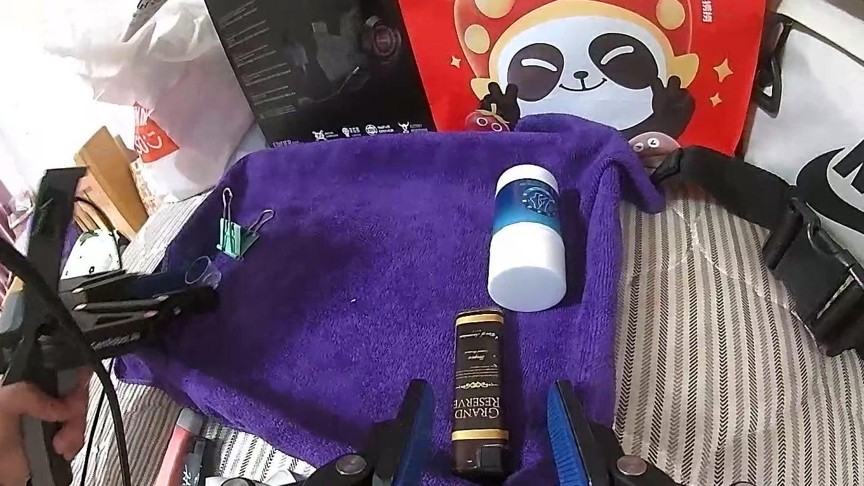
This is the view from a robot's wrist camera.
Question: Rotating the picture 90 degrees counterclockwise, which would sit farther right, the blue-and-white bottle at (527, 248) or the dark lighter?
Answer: The dark lighter

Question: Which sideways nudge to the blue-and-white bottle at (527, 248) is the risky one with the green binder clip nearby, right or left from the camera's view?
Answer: Left

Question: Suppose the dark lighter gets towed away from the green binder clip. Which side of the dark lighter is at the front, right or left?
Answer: Right

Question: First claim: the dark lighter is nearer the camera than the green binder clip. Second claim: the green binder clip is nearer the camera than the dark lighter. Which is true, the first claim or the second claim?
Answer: The first claim

